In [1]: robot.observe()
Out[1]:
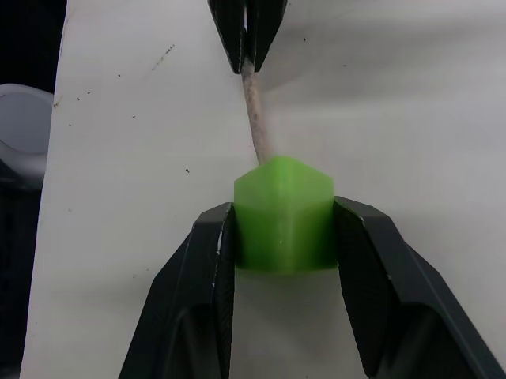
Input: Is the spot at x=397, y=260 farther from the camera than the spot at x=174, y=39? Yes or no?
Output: no
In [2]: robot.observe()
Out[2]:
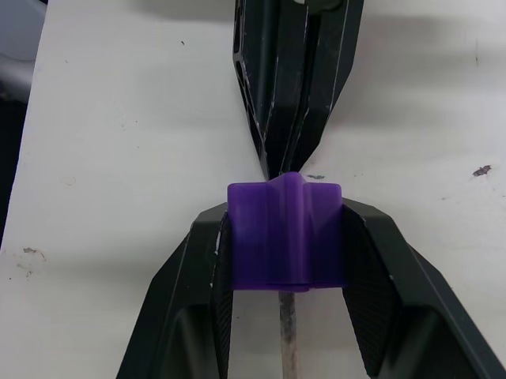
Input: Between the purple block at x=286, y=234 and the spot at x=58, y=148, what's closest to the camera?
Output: Of the spot at x=58, y=148 and the purple block at x=286, y=234, the one nearer the lens is the purple block at x=286, y=234.
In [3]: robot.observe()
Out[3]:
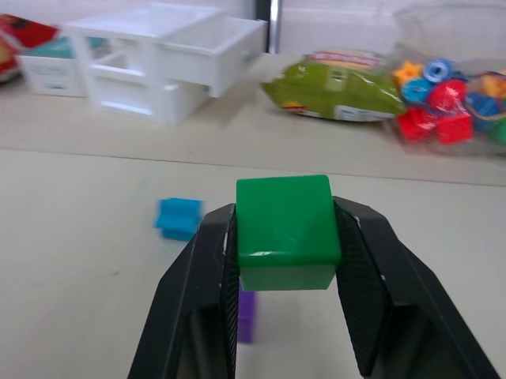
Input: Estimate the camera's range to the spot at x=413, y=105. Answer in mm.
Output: The spot at x=413, y=105 has a depth from the camera of 358 millimeters.
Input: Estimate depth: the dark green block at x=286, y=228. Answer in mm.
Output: The dark green block at x=286, y=228 lies at roughly 87 millimeters from the camera.
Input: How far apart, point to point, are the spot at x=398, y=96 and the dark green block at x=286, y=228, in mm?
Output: The vector from the spot at x=398, y=96 to the dark green block at x=286, y=228 has a length of 340 millimeters.
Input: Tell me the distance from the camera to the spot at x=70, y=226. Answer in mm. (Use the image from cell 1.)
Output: From where the picture was taken, the spot at x=70, y=226 is about 104 millimeters away.
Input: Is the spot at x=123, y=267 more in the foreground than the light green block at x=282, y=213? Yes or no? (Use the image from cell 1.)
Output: no
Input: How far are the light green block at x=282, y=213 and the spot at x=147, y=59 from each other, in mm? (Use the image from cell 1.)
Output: The light green block at x=282, y=213 and the spot at x=147, y=59 sit about 92 millimeters from each other.
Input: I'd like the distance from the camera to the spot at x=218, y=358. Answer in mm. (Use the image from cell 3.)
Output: The distance between the lens and the spot at x=218, y=358 is 64 millimeters.
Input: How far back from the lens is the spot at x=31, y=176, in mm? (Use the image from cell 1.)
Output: The z-distance from the camera to the spot at x=31, y=176 is 268 millimeters.
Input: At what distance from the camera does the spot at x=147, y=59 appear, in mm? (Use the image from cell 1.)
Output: Measured from the camera, the spot at x=147, y=59 is 127 millimeters away.
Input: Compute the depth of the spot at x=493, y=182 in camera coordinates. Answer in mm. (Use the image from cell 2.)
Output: Along the camera's viewing axis, the spot at x=493, y=182 is 112 millimeters out.
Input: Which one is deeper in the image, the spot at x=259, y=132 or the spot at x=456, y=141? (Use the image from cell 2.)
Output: Of the pair the spot at x=456, y=141 and the spot at x=259, y=132, the one farther out is the spot at x=456, y=141.
